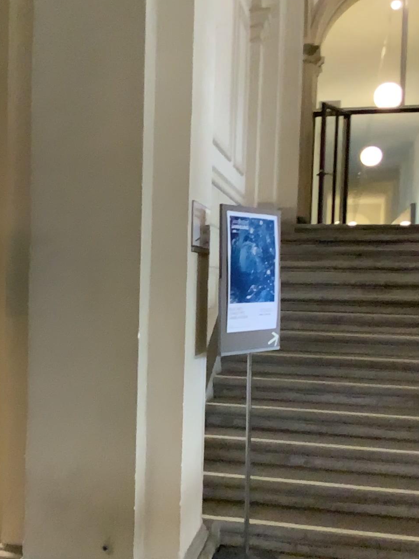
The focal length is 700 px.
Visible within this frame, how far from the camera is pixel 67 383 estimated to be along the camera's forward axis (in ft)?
10.3

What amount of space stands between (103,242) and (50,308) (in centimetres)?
39

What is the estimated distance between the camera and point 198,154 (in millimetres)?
3223

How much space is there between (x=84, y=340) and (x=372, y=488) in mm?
1926

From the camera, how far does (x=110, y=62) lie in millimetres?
3088

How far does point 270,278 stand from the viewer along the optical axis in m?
3.67

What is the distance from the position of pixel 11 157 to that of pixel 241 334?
57.0 inches

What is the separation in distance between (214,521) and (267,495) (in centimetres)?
34

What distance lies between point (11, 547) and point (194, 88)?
7.71 feet

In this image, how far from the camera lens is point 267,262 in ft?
12.0

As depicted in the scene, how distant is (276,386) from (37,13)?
114 inches

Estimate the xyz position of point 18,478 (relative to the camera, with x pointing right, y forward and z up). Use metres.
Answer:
(-0.93, 3.30, -0.96)

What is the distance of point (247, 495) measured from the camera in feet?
13.0

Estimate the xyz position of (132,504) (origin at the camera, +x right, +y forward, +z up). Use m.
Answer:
(-0.34, 3.05, -1.00)

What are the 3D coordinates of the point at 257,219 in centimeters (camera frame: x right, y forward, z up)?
(24, 361, 31)

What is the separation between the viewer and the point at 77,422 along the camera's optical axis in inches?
123

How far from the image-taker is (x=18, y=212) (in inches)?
127

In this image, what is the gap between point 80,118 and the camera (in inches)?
123
